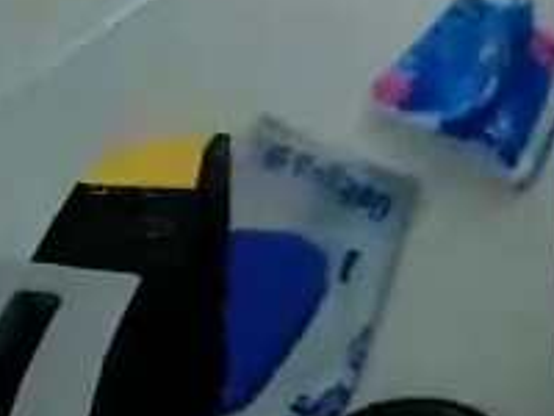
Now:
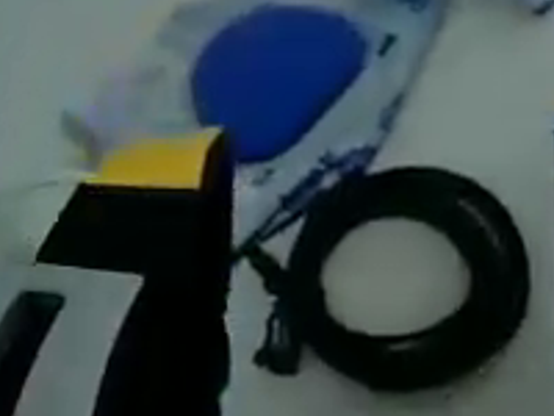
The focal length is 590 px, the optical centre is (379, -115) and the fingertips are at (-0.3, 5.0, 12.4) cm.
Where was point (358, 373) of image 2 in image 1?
out of view
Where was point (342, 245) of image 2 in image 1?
out of view
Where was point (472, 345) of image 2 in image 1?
out of view
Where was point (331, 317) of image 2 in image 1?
out of view
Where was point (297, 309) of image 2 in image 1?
out of view
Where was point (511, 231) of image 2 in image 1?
out of view
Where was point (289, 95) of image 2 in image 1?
[249, 333]
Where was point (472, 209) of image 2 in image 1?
out of view
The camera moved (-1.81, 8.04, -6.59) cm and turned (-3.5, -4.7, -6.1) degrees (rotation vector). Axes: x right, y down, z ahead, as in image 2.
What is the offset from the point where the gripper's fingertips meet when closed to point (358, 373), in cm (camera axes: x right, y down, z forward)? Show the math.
Match in image 1: out of view, so can't triangulate
Depth by eye ≈ 17.8 cm
Right of the camera ≈ -0.9 cm
Down from the camera ≈ 19.8 cm
From the fingertips = (right, down, depth) − fingertips = (-0.9, 19.8, 17.8) − (-0.3, 5.0, 12.4) = (-0.6, 14.8, 5.4) cm
Between the fingers? no
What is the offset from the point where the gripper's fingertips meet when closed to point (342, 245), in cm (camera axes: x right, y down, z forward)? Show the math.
Match in image 1: out of view, so can't triangulate
Depth by eye ≈ 23.6 cm
Right of the camera ≈ -1.7 cm
Down from the camera ≈ 16.6 cm
From the fingertips = (right, down, depth) − fingertips = (-1.7, 16.6, 23.6) − (-0.3, 5.0, 12.4) = (-1.4, 11.6, 11.2) cm
Between the fingers? no
